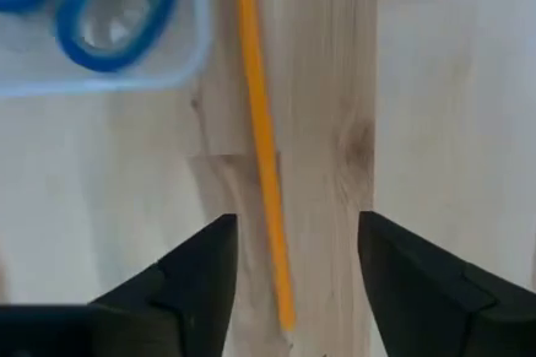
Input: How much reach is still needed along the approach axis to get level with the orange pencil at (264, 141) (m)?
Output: 0.074
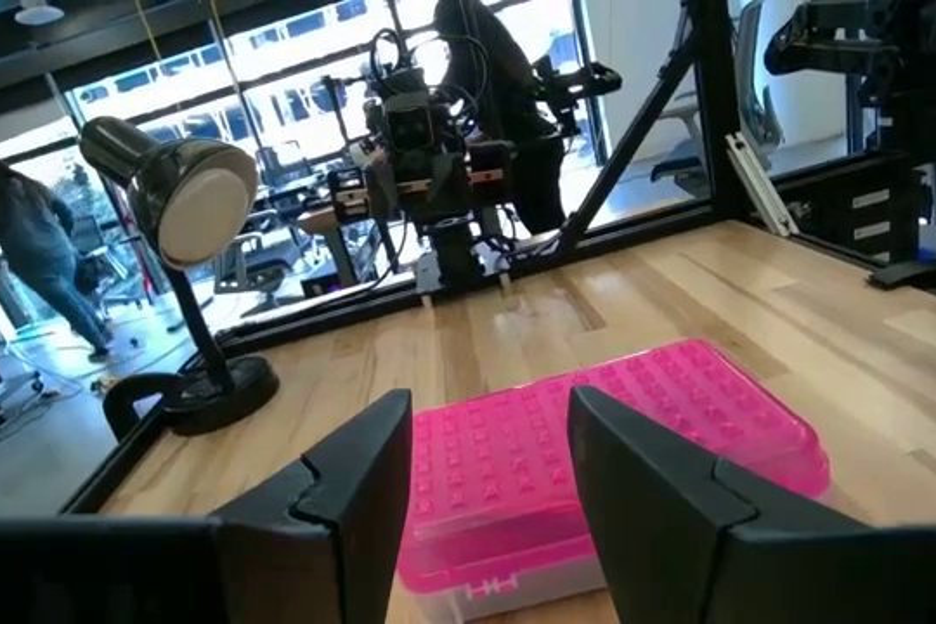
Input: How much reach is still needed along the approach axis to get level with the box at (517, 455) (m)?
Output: 0.160
